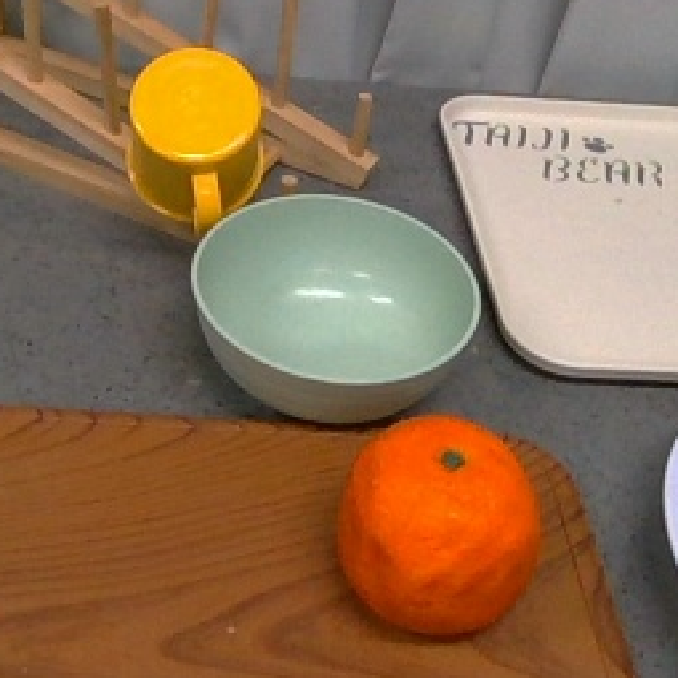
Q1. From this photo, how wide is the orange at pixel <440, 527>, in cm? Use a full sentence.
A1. To grasp the orange at pixel <440, 527>, the gripper must open about 7.4 cm.

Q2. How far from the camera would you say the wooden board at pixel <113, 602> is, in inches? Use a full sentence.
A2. Along the camera's viewing axis, the wooden board at pixel <113, 602> is 16.1 in out.

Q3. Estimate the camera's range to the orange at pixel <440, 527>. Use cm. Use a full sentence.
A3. Relative to the camera, the orange at pixel <440, 527> sits at a depth of 36.7 cm.

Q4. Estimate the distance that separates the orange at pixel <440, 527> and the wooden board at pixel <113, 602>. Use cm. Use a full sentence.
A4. The direct distance between the orange at pixel <440, 527> and the wooden board at pixel <113, 602> works out to 13.1 cm.

